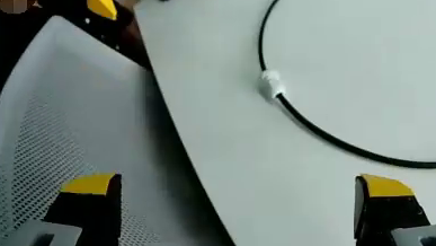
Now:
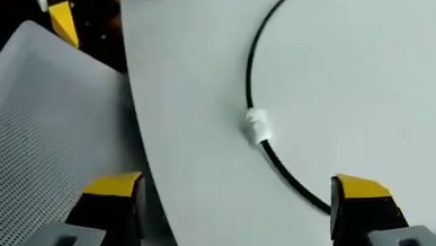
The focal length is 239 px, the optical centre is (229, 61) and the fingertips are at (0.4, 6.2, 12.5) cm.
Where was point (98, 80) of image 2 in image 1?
[124, 73]
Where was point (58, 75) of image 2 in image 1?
[85, 65]
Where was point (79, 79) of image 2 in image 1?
[106, 70]
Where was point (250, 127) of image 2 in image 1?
[266, 85]
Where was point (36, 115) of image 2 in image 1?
[68, 100]
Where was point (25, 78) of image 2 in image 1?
[55, 66]
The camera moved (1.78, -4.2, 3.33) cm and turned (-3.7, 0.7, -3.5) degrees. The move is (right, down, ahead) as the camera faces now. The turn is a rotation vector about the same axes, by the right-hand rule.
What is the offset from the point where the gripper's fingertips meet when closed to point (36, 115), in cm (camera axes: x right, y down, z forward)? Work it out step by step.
In image 1: (68, 100)
Lens distortion: too large to triangulate
Depth ≈ 18.5 cm
Right of the camera ≈ -20.3 cm
Down from the camera ≈ 5.6 cm
Offset = (right, down, depth) - fingertips = (-20.3, 5.6, 18.5) - (0.4, 6.2, 12.5) = (-20.7, -0.6, 6.0) cm
If I closed now, would that point be between the fingertips? no
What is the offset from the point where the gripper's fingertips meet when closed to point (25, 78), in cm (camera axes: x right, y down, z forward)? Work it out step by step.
In image 1: (55, 66)
Lens distortion: too large to triangulate
Depth ≈ 19.7 cm
Right of the camera ≈ -23.3 cm
Down from the camera ≈ 1.9 cm
Offset = (right, down, depth) - fingertips = (-23.3, 1.9, 19.7) - (0.4, 6.2, 12.5) = (-23.7, -4.3, 7.2) cm
If I closed now, would that point be between the fingertips? no
